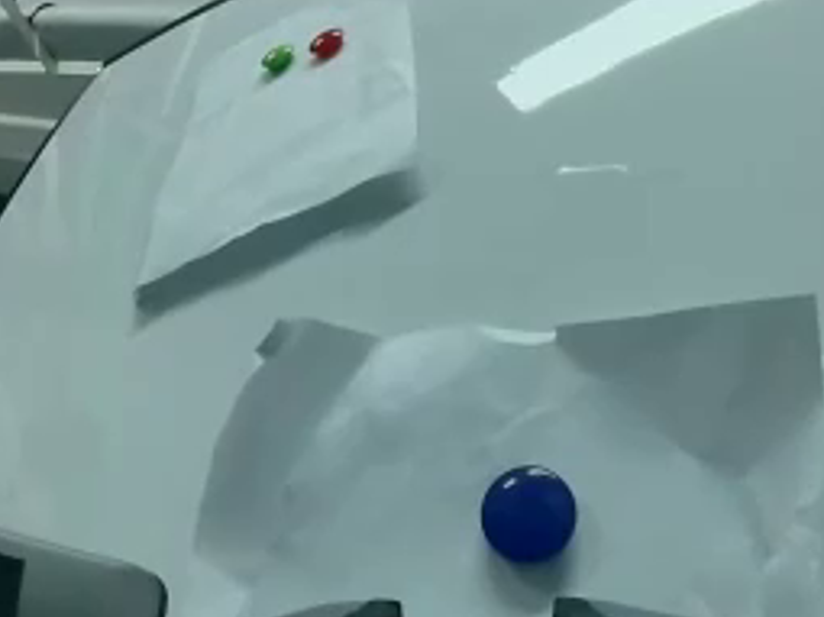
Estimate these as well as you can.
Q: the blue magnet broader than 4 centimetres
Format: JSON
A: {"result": false}
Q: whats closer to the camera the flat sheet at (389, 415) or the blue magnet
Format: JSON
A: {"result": "blue magnet"}
